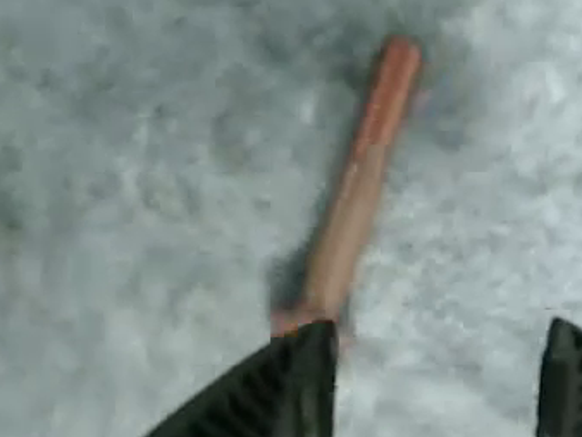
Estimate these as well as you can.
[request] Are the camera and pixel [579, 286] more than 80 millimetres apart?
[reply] Yep.
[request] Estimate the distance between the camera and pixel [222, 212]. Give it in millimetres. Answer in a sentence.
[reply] It's roughly 169 millimetres from the lens.
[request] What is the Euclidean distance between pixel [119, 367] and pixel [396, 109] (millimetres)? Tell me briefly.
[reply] approx 79 millimetres
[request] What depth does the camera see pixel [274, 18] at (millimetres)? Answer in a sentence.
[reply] That's 169 millimetres.
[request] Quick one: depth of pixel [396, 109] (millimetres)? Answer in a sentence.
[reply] It's roughly 162 millimetres from the lens.
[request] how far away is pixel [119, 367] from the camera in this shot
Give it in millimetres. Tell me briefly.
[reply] Somewhere near 170 millimetres.
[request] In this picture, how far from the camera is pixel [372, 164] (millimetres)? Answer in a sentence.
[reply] It's 162 millimetres away.
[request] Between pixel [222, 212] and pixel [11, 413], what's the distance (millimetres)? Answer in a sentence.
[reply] It comes to 59 millimetres.
